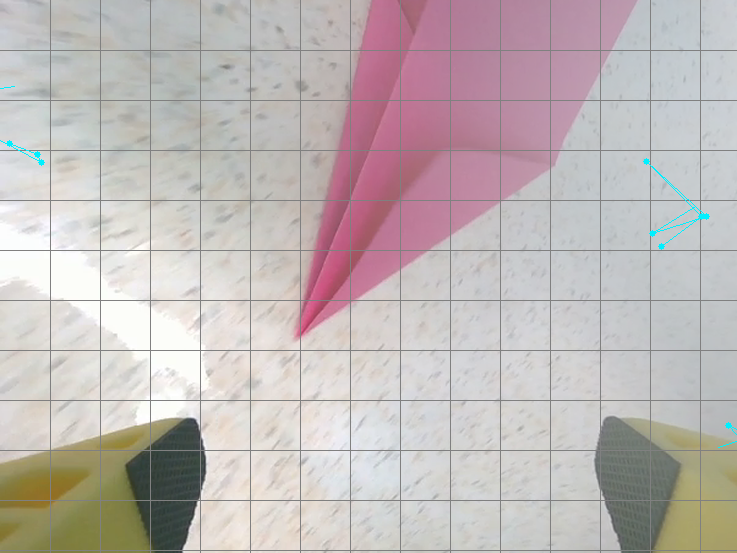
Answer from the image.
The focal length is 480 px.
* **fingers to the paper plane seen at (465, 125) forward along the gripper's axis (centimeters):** 11.2
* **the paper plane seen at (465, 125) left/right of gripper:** right
